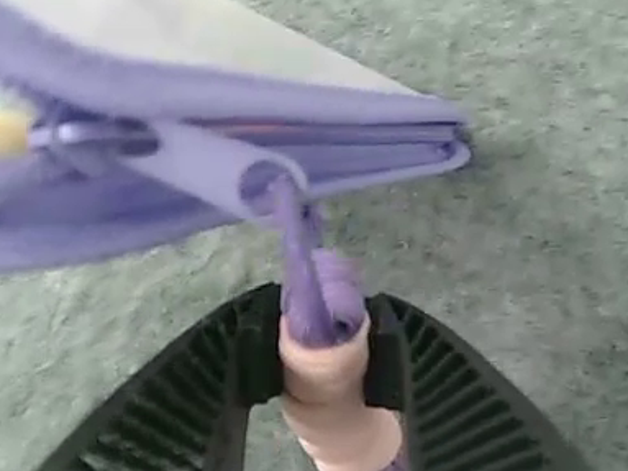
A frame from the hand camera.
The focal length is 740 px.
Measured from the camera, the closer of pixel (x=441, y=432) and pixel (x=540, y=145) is pixel (x=441, y=432).
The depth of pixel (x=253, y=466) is 21.6 centimetres.
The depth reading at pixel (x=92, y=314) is 26.9 centimetres.
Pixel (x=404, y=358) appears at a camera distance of 11.4 centimetres.
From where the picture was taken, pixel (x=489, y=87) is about 25.7 centimetres away.
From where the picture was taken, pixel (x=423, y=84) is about 27.0 centimetres away.
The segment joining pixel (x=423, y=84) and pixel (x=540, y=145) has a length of 5.4 centimetres.
